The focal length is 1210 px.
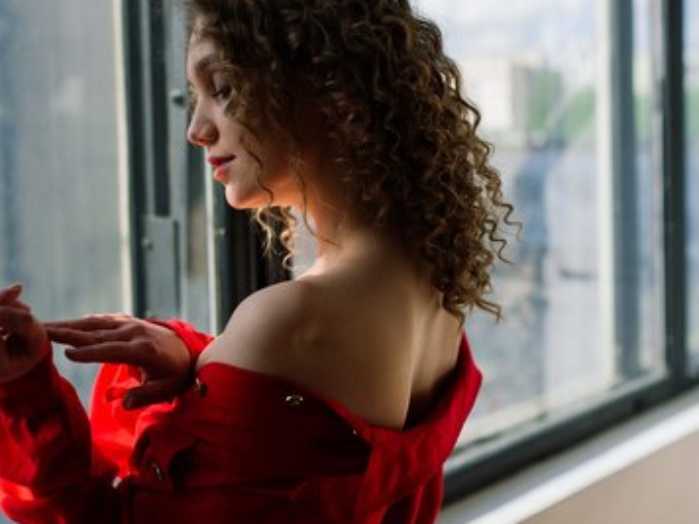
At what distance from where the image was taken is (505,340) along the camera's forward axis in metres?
2.61

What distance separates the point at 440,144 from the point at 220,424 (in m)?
0.35

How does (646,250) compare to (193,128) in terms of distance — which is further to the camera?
(646,250)

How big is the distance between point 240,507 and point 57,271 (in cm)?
63

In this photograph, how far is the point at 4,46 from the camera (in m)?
1.48

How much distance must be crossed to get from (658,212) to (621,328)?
330 millimetres

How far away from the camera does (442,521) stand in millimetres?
2209

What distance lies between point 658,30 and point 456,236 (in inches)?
82.9

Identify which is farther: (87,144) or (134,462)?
(87,144)

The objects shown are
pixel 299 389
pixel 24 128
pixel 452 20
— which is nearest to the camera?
pixel 299 389

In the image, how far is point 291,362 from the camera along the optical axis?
1.05 m

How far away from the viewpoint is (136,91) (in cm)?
165

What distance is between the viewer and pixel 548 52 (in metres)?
2.70

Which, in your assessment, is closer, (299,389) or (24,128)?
(299,389)

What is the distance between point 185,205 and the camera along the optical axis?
170 cm

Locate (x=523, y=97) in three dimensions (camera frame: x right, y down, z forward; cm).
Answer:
(38, -36, 263)

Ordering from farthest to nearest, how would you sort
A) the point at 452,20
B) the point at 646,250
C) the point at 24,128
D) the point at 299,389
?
the point at 646,250 > the point at 452,20 > the point at 24,128 > the point at 299,389

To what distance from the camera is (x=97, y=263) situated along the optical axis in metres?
1.62

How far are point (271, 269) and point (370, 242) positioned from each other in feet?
2.03

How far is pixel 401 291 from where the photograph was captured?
1.15 metres

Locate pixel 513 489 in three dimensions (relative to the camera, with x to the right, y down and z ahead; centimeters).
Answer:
(32, 45, 240)

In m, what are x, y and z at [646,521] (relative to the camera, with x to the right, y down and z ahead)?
(0.63, 0.55, 2.60)

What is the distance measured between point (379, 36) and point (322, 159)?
13cm
